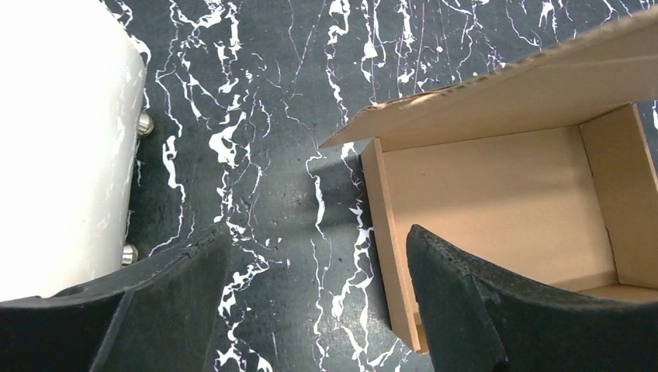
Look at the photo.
Query: Between the spot at (313, 163) and the table located at (264, 116), how far is it? Reply in plain English.
Result: That's roughly 69 mm.
Query: At which pixel can you see the paper box, and how far away, in millimeters?
Result: (496, 194), 357 mm
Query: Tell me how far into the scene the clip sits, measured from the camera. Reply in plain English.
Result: I can't spot any clip.
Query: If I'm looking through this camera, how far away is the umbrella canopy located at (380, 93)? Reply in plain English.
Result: I can't spot any umbrella canopy.
